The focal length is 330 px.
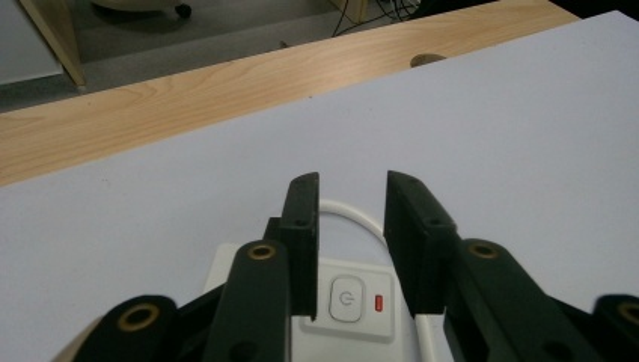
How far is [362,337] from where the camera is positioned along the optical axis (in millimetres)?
130

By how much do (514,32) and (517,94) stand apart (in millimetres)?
145

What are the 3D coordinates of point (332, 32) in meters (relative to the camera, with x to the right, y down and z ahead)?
(0.056, -0.677, 1.484)

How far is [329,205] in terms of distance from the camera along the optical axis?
187 mm

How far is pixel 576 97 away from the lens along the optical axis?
27.3cm

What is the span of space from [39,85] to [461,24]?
137.8cm

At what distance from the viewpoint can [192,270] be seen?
0.168 m

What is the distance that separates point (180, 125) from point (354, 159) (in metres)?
0.140

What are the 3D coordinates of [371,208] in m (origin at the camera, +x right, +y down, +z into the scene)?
(0.031, 0.017, 0.196)

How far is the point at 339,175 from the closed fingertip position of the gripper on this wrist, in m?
0.097

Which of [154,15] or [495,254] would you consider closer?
[495,254]

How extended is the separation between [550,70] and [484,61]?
60mm

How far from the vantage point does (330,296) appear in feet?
0.450

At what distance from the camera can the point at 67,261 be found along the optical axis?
167 mm

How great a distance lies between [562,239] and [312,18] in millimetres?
1584

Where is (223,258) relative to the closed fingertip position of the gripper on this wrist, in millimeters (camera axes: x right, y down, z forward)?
(-53, 27, 33)

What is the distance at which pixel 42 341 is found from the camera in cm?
14.5

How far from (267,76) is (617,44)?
35.0cm

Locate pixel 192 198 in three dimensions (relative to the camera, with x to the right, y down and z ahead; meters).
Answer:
(-0.076, 0.010, 0.193)

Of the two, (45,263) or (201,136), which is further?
(201,136)

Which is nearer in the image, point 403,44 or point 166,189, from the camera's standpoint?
point 166,189

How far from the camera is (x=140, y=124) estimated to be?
25.2 cm

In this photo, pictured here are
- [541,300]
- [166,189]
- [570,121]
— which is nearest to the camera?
[541,300]

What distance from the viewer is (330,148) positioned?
0.223 meters

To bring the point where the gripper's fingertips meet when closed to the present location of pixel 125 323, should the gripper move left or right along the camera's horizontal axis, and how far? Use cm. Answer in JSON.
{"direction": "left", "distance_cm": 4.4}

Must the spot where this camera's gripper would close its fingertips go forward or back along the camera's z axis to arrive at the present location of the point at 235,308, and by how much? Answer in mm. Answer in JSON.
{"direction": "back", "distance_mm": 57}

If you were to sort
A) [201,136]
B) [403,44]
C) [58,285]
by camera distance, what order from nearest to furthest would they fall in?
[58,285] < [201,136] < [403,44]
